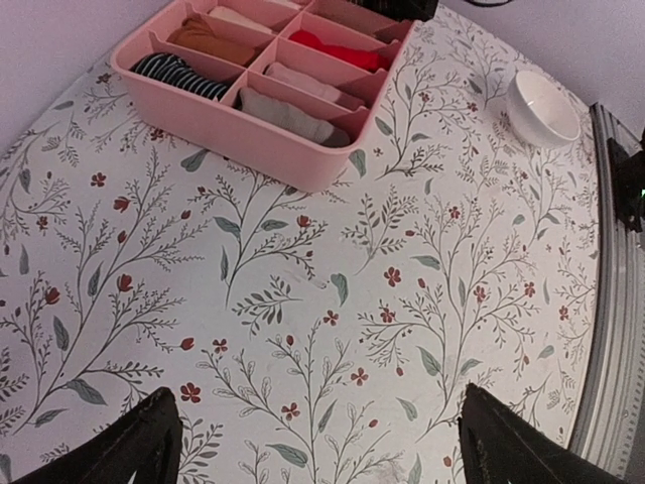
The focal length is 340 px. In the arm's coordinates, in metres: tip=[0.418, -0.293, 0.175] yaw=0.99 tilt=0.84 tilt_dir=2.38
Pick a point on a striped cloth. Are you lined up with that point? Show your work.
Striped cloth: at (164, 68)
Spot straight below the gripper: (278, 383)
Error right in the image ≈ -0.122 m
Error up in the image ≈ 0.253 m
Image right, in the arm's axes = (cos(yaw), sin(yaw)) = (cos(0.99), sin(0.99)) = (0.549, 0.836)
Image up, in the arm's axes = (-sin(yaw), cos(yaw)) = (-0.836, 0.549)
Move = error right * image right + error up * image up = -0.122 * (0.549, 0.836) + 0.253 * (-0.836, 0.549) = (-0.278, 0.037) m
New position = tip + move = (0.418, -0.293) + (-0.278, 0.037) = (0.140, -0.256) m
Length of the move = sqrt((-0.278)^2 + 0.037^2) = 0.280 m
Lined up (within 0.02 m)? 0.280 >= 0.02, so no
